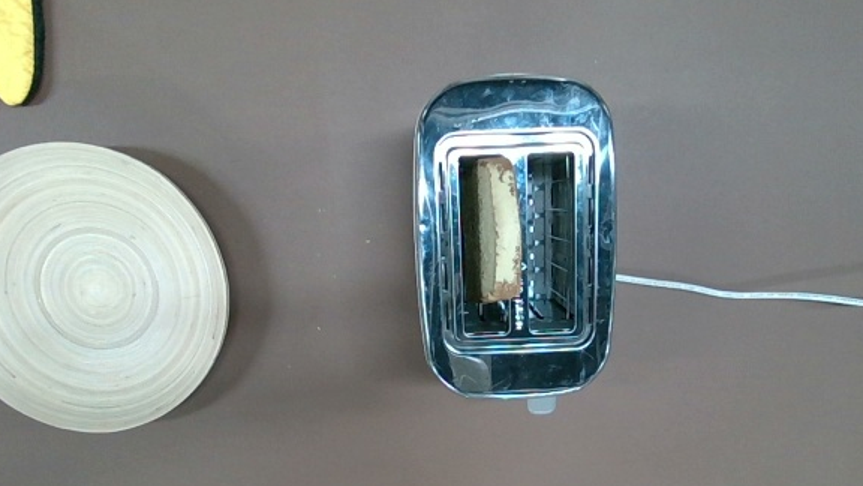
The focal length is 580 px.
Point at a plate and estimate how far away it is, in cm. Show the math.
Location: (99, 284)
Endpoints: (98, 147), (98, 431)
Apparent size = 431 - 147 = 284 px
Real size ≈ 30.0 cm
Distance = focal length × real size / apparent size = 580 × 30.0 / 284 = 61.3 cm
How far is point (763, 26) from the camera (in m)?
0.59
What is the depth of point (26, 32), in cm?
57.1
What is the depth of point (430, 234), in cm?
44.4
